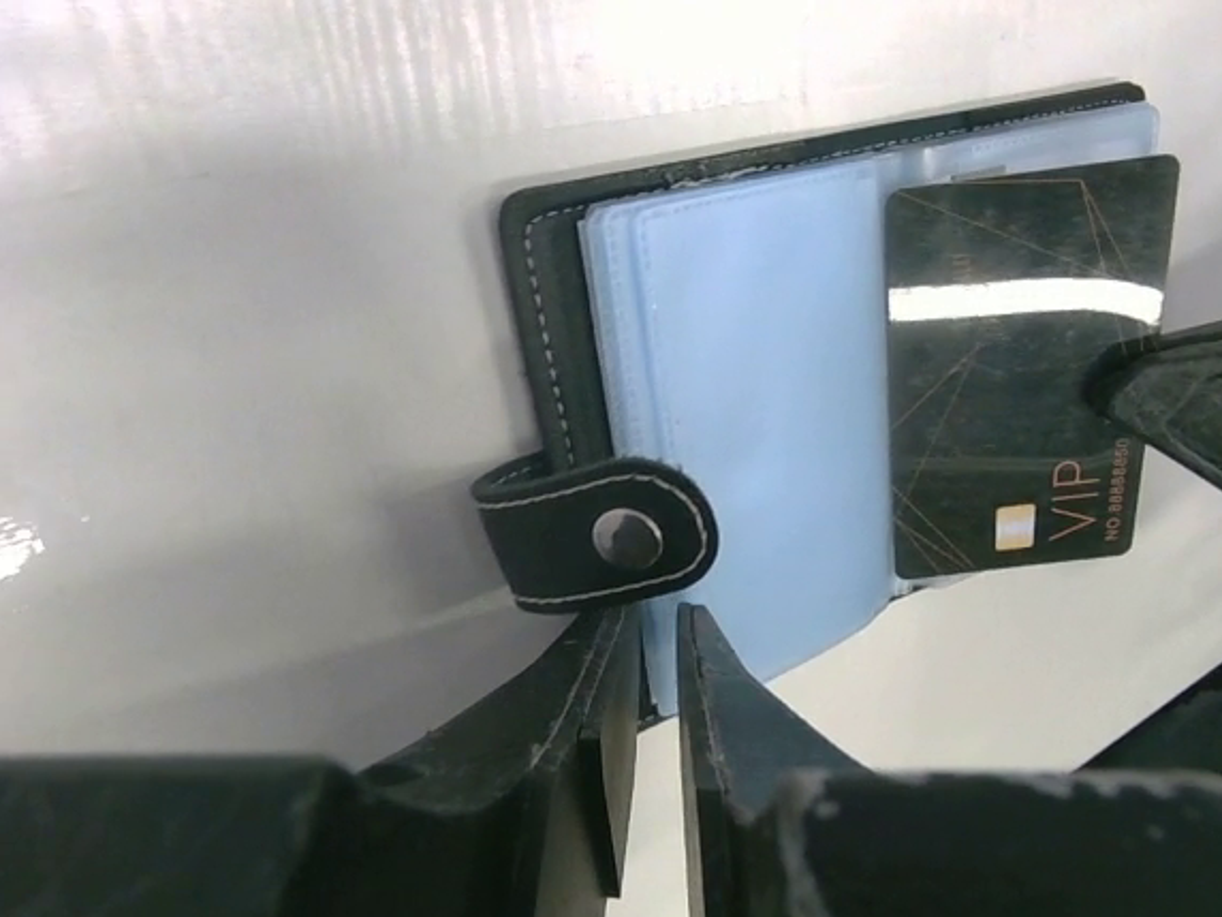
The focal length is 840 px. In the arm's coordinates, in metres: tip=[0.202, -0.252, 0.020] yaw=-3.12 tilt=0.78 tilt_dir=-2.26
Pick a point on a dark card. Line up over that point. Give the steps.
Dark card: pixel (1020, 272)
Going straight down, the gripper lands at: (646, 604)
Offset right in the picture ≈ 0.075 m
Offset up in the picture ≈ 0.056 m
Picture right, in the arm's axes = (cos(yaw), sin(yaw)) = (cos(-3.12), sin(-3.12)) = (-1.000, -0.022)
Picture up, in the arm's axes = (-sin(yaw), cos(yaw)) = (0.022, -1.000)
Move = offset right · picture right + offset up · picture up = 0.075 · (-1.000, -0.022) + 0.056 · (0.022, -1.000) = (-0.074, -0.058) m
Goal = tip + move = (0.202, -0.252) + (-0.074, -0.058) = (0.128, -0.310) m
Distance to move = √((-0.074)² + (-0.058)²) = 0.094 m
Lined up already (within 0.02 m)? 0.094 ≥ 0.02, so no
